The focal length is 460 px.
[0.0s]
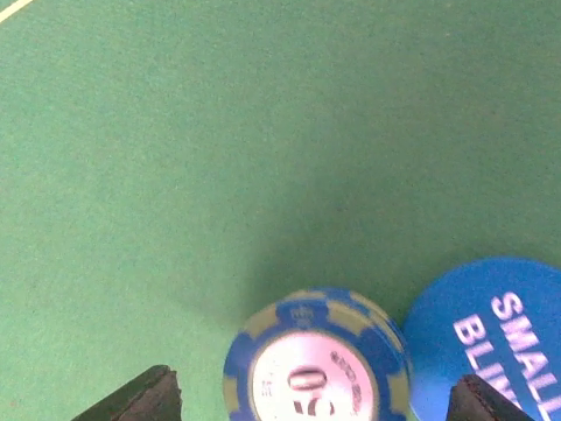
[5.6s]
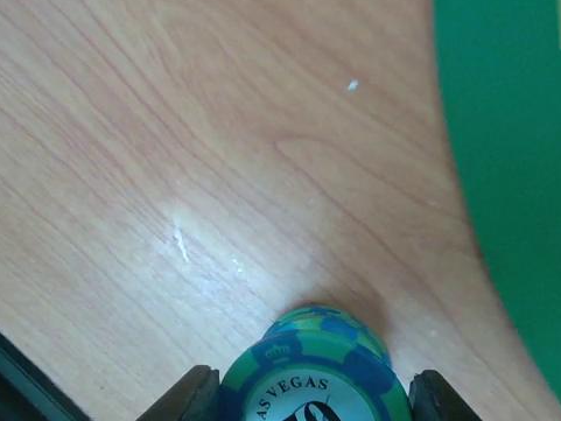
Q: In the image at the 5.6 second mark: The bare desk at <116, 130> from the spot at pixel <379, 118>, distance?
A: Close to 9.1 cm.
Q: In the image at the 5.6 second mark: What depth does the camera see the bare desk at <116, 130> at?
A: That's 16.4 cm.
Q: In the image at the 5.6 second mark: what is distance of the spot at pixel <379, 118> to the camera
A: Maybe 14.3 cm.
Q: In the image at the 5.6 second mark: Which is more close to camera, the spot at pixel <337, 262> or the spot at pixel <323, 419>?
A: Pretty sure it's the spot at pixel <323, 419>.
